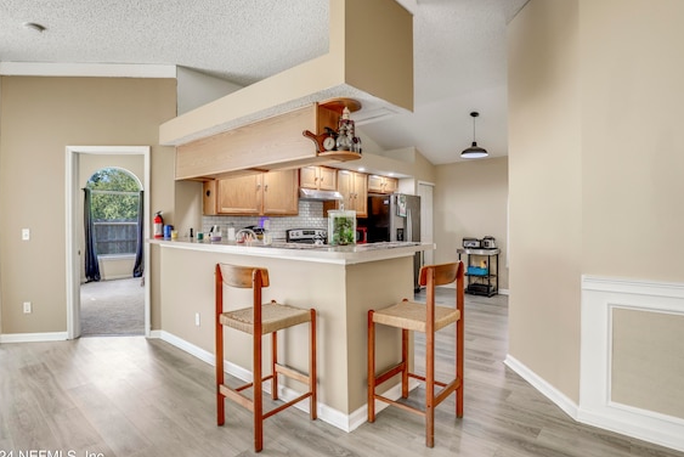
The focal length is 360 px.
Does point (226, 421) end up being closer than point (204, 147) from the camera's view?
Yes

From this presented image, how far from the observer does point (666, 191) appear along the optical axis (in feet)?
6.32

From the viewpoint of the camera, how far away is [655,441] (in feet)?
6.51

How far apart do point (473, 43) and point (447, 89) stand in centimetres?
127

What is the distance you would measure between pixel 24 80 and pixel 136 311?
3.12 m

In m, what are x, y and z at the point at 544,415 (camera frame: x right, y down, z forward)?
(1.34, 1.22, 2.32)

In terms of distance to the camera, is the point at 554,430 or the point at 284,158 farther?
the point at 284,158

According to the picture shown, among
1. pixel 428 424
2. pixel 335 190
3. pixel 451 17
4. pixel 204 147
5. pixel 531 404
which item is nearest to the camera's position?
pixel 428 424

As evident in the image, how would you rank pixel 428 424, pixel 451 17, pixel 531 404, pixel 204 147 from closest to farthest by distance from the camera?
1. pixel 428 424
2. pixel 531 404
3. pixel 451 17
4. pixel 204 147

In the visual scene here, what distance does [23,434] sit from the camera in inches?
90.8

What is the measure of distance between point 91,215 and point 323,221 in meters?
5.37

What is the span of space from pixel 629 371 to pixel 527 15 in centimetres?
266

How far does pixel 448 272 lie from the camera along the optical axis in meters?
2.18

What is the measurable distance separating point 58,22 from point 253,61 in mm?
1672

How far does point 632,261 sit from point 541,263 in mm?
661

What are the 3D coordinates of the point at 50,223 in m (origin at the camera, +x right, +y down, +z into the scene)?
(-3.17, -0.07, 4.07)

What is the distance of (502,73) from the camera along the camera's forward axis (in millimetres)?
4157

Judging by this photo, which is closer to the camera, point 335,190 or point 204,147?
point 204,147

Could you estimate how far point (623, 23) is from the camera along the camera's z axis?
203 cm

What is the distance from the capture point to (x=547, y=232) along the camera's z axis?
2.60 meters

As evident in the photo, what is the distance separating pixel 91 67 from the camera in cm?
403

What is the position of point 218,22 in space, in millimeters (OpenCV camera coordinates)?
(-1087, -1821, 3183)

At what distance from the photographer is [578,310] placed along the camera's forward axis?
2266 millimetres
